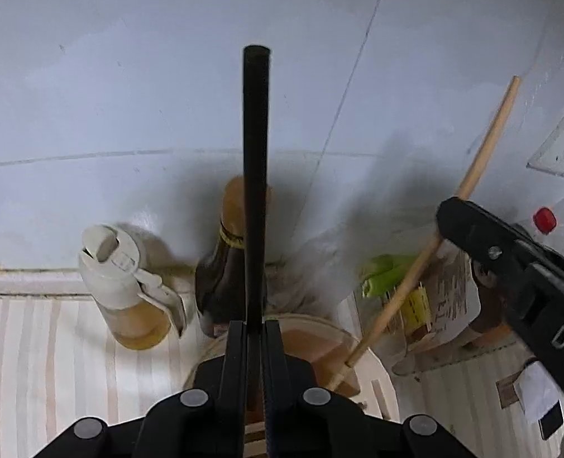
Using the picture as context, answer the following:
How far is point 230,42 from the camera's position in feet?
0.586

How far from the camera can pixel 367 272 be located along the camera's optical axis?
339 millimetres

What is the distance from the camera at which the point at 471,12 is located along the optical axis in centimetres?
17.0

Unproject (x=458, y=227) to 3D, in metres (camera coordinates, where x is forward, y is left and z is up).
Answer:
(0.134, -0.076, 0.001)

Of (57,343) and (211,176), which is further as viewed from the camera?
(57,343)

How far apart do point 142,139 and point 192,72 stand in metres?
0.067

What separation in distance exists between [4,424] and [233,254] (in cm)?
36.2

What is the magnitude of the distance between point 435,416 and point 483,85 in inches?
15.98

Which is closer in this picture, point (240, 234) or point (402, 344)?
point (240, 234)

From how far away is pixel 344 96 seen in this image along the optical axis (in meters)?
0.226

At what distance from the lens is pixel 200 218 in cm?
31.8

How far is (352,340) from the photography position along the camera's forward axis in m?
0.218

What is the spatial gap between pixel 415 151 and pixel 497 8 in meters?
0.150

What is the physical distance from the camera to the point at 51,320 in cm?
35.2

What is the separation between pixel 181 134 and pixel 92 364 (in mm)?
294

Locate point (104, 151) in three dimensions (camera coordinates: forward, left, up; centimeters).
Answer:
(22.7, 13.1, 5.9)

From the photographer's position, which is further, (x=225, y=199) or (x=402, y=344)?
(x=402, y=344)

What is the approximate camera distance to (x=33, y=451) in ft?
0.833

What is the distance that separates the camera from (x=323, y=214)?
1.136ft

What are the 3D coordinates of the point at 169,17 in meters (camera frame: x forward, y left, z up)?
(0.156, 0.059, 0.118)

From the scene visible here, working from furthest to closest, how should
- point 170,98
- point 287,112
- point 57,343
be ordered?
1. point 57,343
2. point 287,112
3. point 170,98

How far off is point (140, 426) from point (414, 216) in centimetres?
36.2

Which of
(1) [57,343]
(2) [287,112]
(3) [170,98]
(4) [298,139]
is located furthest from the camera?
(1) [57,343]
